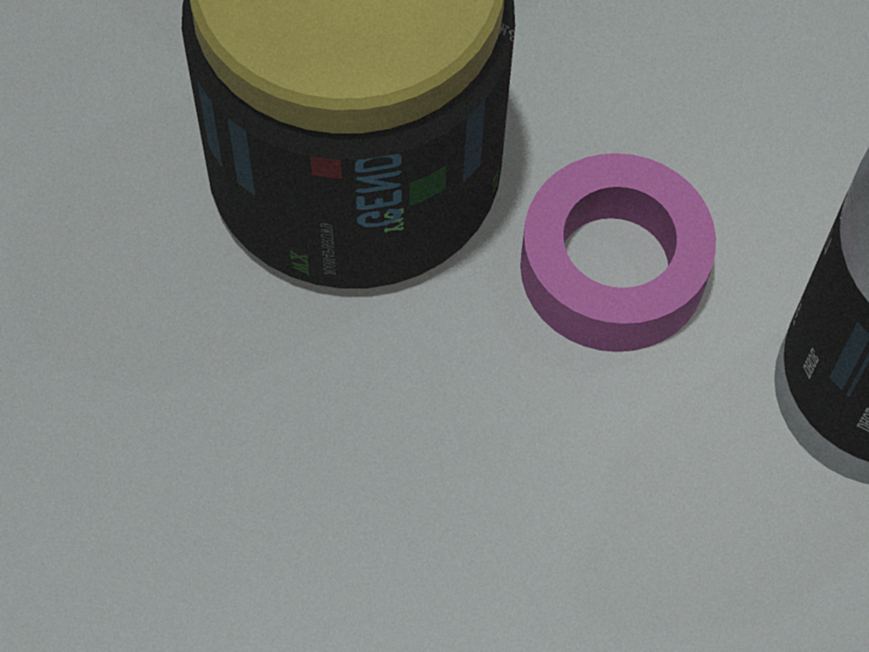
### The point at 371,98 or the point at 126,343: which one is nearer the camera?
the point at 371,98

### does the point at 563,126 sit further than 110 centimetres away from the lens
(Y/N)
N

### The point at 684,259 is how far from the point at 708,498?
6.7 centimetres

### Please give distance of the point at 594,327 from the point at 423,607.
9.1 centimetres

### camera to the point at 684,259 distance pls
53.2 centimetres

### Determine the distance from the point at 371,98 to the point at 563,126.
12.4 centimetres

### Need depth of the point at 423,607 from the camera.
50.8 centimetres

